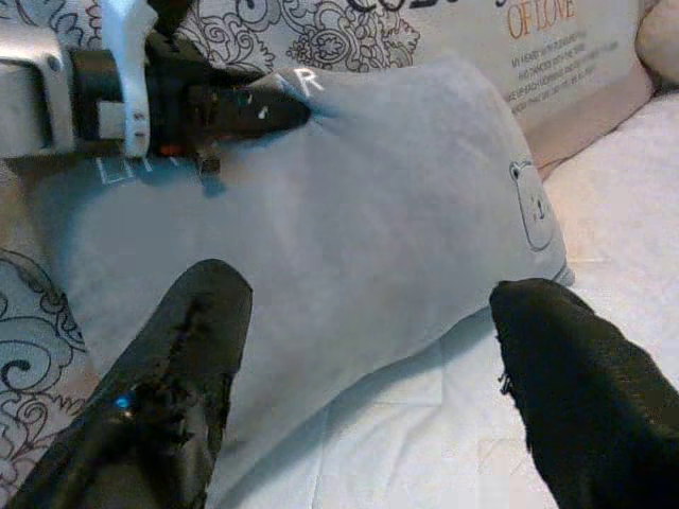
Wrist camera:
Question: Is point (x=564, y=234) farther from the camera than point (x=663, y=82), or is it the other way around? Answer in JSON.
Answer: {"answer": "point (x=663, y=82)"}

Question: Is point (x=368, y=18) farther from the camera than point (x=233, y=344), or is it the other way around? Answer in JSON.
Answer: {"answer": "point (x=368, y=18)"}

Question: Is point (x=127, y=315) farther from the camera than point (x=231, y=334), or is it the other way around? Answer in JSON.
Answer: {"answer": "point (x=127, y=315)"}

Question: Report the depth value at point (x=271, y=88). Measure in inches. Answer in JSON.
Answer: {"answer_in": 11.2}

